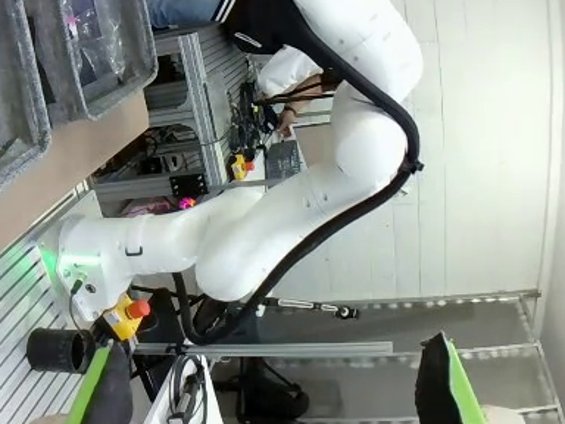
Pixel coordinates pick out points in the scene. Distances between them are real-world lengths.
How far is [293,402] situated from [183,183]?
137.6 cm

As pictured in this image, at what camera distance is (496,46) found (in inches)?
126.73

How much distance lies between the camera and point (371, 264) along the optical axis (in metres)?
4.09

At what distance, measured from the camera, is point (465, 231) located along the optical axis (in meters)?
3.88

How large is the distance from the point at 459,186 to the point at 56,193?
11.058 ft

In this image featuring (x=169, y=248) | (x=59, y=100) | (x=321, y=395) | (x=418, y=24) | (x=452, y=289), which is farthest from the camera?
(x=452, y=289)

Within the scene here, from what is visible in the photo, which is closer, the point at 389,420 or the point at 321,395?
the point at 389,420

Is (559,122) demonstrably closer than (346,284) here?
Yes

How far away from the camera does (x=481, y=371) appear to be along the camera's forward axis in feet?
11.72

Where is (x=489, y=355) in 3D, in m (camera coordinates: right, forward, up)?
(1.552, 3.686, -1.055)

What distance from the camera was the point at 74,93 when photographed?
687mm

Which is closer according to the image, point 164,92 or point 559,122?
point 164,92

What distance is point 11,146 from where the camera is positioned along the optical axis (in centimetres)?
61.5

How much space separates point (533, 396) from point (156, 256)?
327.2cm

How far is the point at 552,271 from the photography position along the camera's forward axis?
11.863 ft

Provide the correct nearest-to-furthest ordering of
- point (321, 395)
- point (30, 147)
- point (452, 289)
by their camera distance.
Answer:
1. point (30, 147)
2. point (321, 395)
3. point (452, 289)

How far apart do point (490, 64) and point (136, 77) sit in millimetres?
2953

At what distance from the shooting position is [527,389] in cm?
332.6

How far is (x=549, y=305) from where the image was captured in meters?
3.65

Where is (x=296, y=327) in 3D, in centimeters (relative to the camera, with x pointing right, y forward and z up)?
(12.2, 431.9, -94.7)

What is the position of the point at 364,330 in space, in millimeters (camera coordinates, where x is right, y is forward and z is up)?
(661, 4177, -943)

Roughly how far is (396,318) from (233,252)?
3.60 metres

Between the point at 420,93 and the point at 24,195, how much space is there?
312.6 centimetres
